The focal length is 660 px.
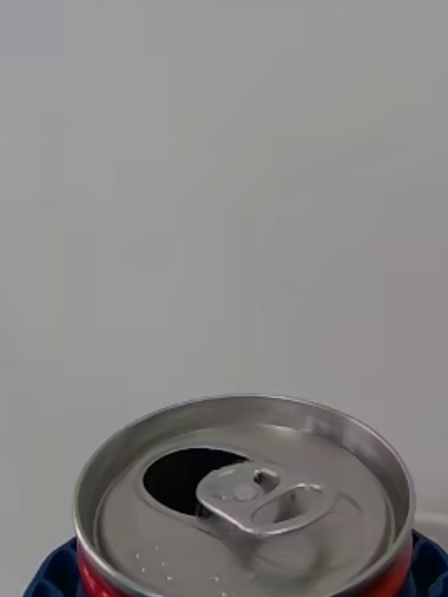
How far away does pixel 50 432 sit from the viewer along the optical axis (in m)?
0.469

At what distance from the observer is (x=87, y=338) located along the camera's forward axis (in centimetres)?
41.4

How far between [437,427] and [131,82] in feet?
0.738

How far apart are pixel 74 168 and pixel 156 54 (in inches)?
3.40

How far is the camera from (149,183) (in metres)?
0.352

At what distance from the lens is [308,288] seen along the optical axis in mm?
317

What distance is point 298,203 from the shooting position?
0.307m

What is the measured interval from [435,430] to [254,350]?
0.100 meters

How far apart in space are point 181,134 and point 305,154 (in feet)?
0.227

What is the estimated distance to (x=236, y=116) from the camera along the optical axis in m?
0.310

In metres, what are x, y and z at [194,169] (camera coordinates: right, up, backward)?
(-0.014, 0.064, -0.333)

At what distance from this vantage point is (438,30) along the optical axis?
0.799 ft

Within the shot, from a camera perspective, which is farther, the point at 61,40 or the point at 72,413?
the point at 72,413

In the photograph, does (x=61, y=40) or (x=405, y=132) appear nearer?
(x=405, y=132)

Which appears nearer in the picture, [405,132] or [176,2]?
[405,132]

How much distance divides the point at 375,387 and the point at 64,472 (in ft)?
0.892

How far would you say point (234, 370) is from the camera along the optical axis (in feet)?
1.164

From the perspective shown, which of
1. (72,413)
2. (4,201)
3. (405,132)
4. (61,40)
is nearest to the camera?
(405,132)

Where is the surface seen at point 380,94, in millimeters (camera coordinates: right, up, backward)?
(63, 82, -264)

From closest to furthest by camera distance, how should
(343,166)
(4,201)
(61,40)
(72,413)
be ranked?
(343,166) → (61,40) → (4,201) → (72,413)

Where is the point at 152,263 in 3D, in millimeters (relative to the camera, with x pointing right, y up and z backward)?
(-39, 19, -370)

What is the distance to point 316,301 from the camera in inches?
12.40
